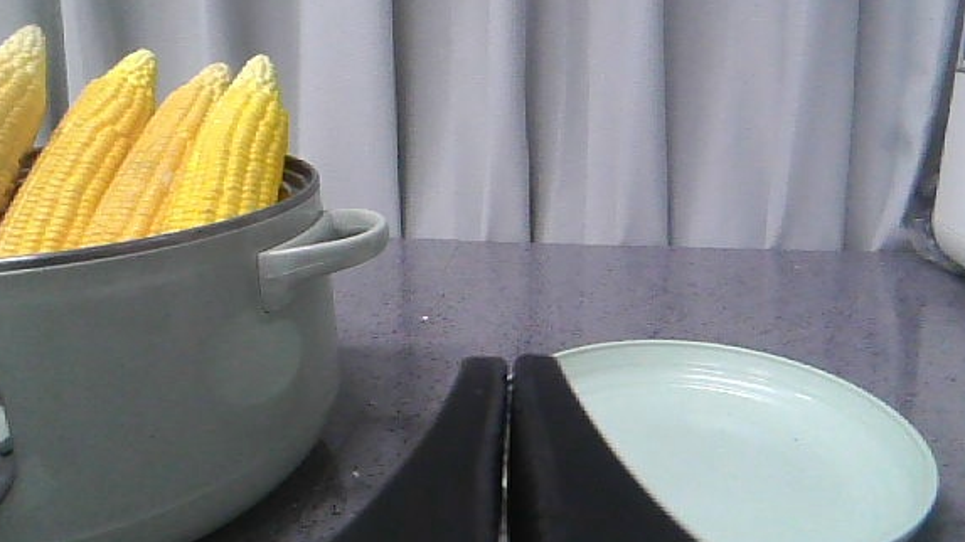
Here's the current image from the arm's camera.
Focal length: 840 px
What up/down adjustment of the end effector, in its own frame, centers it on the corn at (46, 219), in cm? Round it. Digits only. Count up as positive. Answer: -7
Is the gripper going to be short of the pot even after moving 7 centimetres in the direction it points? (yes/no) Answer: yes
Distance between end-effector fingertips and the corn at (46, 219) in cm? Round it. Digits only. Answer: 35
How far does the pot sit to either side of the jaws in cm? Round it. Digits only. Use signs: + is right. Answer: -12
